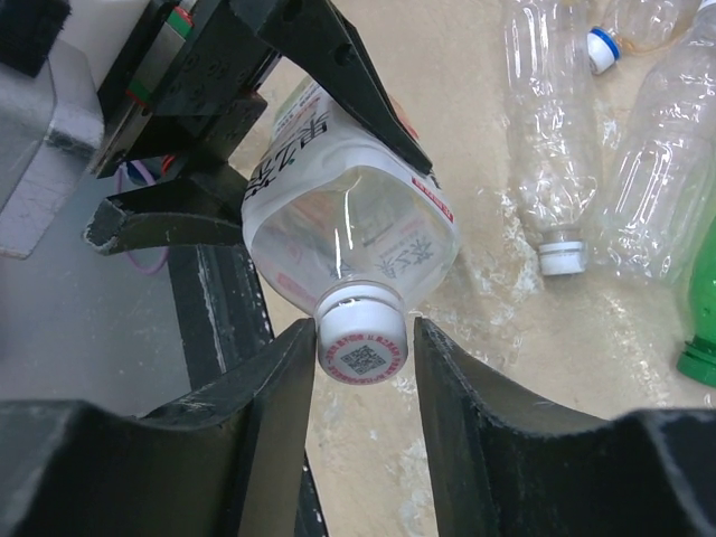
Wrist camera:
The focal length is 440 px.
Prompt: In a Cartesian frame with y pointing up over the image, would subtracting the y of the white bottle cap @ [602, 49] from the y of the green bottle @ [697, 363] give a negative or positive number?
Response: negative

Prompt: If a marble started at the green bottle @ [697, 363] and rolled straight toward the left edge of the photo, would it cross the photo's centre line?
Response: yes

